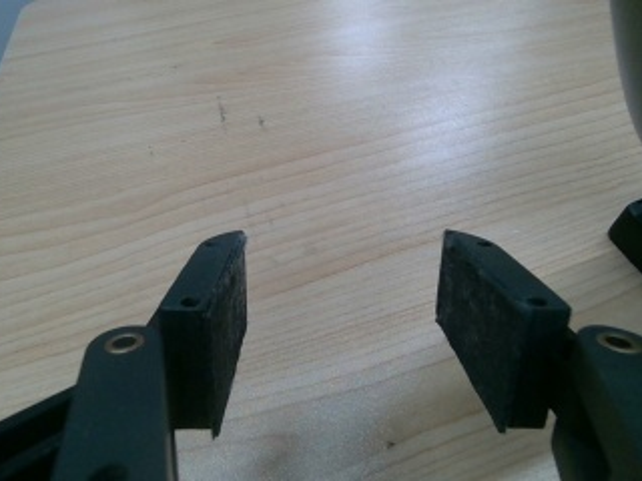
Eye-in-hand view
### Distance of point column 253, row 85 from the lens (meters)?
about 0.279 meters

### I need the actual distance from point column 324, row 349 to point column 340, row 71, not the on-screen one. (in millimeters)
about 200 millimeters

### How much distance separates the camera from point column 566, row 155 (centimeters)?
about 22.0 centimeters

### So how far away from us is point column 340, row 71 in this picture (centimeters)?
about 28.6 centimeters

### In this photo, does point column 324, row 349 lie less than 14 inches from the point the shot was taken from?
yes

